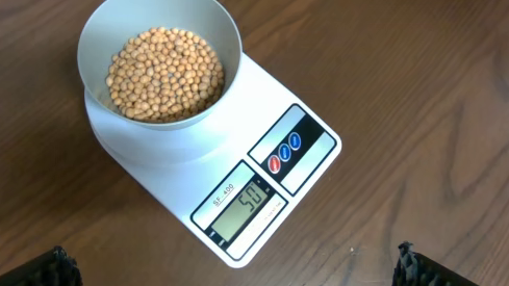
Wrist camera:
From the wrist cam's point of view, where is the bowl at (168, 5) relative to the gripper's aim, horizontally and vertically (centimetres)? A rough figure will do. It needs 6 centimeters to the left and 6 centimeters up.
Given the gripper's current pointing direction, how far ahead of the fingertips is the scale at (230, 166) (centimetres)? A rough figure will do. Still 19 centimeters.
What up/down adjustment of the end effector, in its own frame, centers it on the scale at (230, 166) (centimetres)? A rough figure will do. The TCP, moving up or down in the gripper's own frame to center on the scale at (230, 166), needs to go 7 centimeters down.
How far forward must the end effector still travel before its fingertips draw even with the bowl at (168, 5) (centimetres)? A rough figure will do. 23 centimeters.
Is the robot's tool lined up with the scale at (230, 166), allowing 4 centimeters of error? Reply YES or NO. NO.
